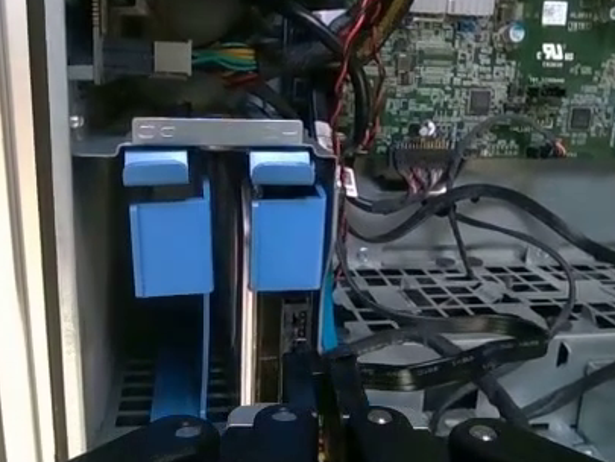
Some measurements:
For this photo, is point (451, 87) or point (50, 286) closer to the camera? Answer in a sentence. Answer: Point (50, 286) sits closer.
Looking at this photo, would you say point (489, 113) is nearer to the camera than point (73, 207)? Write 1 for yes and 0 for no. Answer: 0
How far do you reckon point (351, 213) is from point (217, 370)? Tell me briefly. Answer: Approximately 131 mm.
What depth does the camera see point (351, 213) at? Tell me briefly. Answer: 321 mm from the camera.
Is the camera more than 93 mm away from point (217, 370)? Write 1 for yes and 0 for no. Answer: 1
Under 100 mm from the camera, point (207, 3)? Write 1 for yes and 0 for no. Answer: 0
